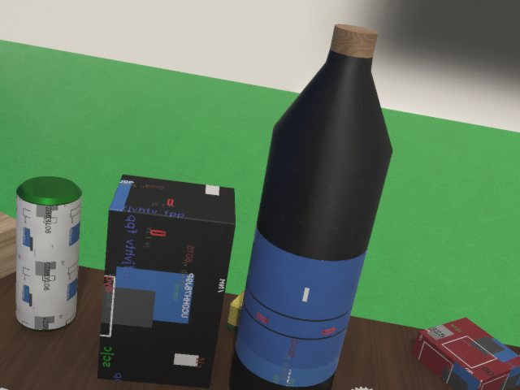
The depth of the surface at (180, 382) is 20.8 inches.
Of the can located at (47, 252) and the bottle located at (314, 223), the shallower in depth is the bottle.
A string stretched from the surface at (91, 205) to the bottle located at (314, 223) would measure 88.6 inches.
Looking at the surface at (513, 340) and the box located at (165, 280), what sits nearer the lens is the box located at (165, 280).
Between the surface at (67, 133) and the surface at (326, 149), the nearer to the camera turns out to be the surface at (326, 149).
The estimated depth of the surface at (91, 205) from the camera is 100.9 inches.
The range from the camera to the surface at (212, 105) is 164.2 inches.
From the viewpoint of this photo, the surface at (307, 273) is 17.7 inches away.
